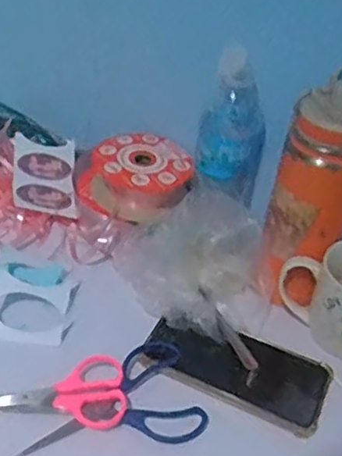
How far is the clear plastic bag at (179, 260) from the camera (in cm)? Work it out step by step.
Opposite edges: (167, 214), (257, 321)
Real span ≈ 13.4 cm
Span in the image = √((257 - 167)² + (321 - 214)²) = 140 px
Focal length ≈ 630 px
Depth = focal length × real span / span in the image = 630 × 13.4 / 140 = 60.3 cm
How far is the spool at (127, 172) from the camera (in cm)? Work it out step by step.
Opposite edges: (75, 177), (193, 177)
Real span ≈ 13.0 cm
Span in the image = 193 - 75 = 118 px
Depth = focal length × real span / span in the image = 630 × 13.0 / 118 = 69.4 cm
